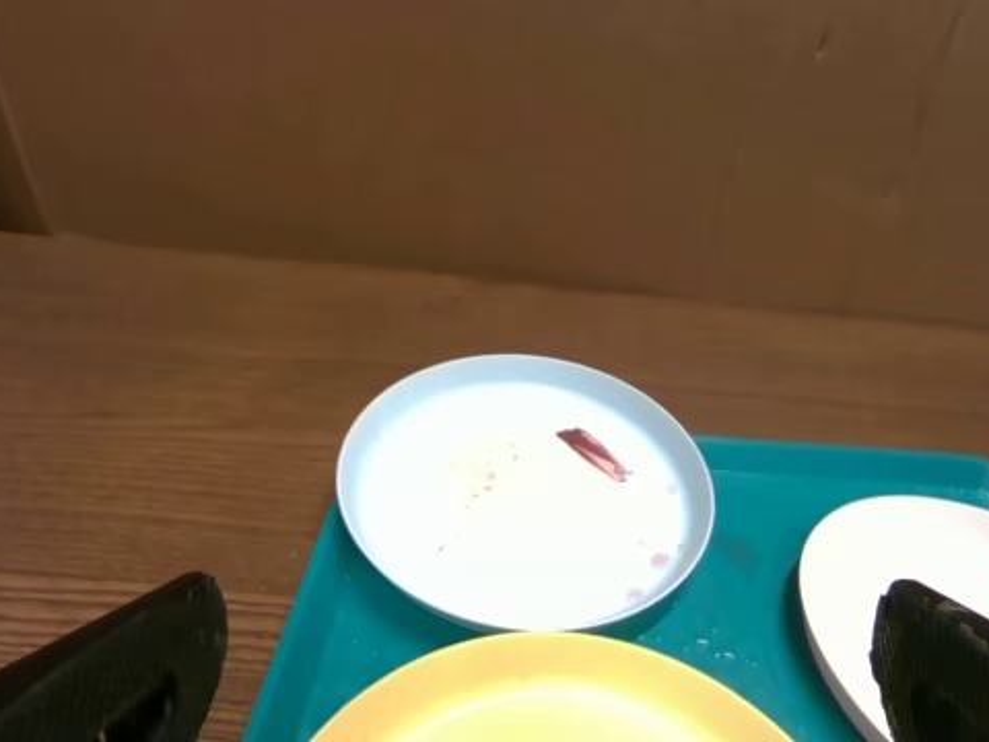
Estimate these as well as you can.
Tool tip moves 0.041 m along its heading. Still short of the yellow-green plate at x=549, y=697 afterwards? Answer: yep
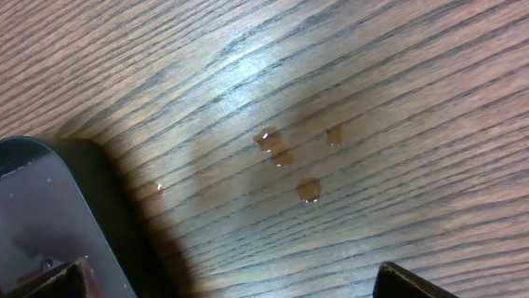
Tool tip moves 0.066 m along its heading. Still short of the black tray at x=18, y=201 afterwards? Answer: yep
